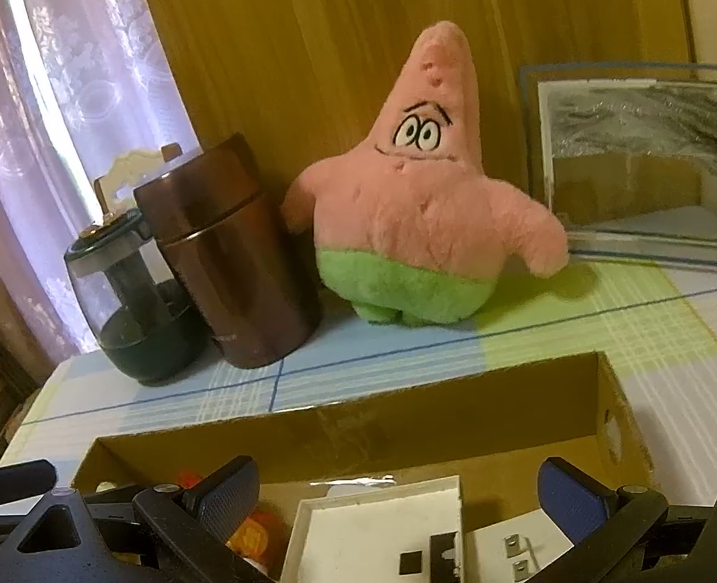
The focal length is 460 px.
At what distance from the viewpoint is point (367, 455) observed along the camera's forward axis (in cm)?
26.4

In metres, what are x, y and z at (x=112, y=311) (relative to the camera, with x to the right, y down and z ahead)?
(-0.244, 0.014, 0.424)

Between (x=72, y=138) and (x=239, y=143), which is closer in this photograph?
(x=239, y=143)

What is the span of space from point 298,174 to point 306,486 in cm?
28.5

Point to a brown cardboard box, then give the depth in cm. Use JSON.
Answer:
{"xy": [437, 417], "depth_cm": 24.5}

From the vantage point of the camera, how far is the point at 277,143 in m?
0.43

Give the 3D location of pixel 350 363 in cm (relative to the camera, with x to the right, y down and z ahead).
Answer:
(-0.6, 5.8, 37.9)

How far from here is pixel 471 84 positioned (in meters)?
0.34

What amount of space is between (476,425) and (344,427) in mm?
74

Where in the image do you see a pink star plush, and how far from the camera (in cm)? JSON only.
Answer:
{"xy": [418, 204], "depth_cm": 32.3}

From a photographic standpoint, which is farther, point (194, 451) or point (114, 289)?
point (114, 289)

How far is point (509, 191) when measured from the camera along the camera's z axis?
0.34 m

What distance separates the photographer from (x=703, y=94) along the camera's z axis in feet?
0.93

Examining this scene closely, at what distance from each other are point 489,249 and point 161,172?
0.28 m

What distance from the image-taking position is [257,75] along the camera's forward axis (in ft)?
1.30

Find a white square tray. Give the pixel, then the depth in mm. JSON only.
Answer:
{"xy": [381, 536], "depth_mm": 204}

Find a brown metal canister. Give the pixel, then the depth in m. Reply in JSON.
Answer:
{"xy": [230, 254], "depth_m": 0.378}

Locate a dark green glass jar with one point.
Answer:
[129,305]

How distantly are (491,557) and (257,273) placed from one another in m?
0.29

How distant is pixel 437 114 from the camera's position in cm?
34.8

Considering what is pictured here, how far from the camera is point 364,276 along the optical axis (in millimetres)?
354

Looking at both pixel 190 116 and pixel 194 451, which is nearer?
pixel 194 451
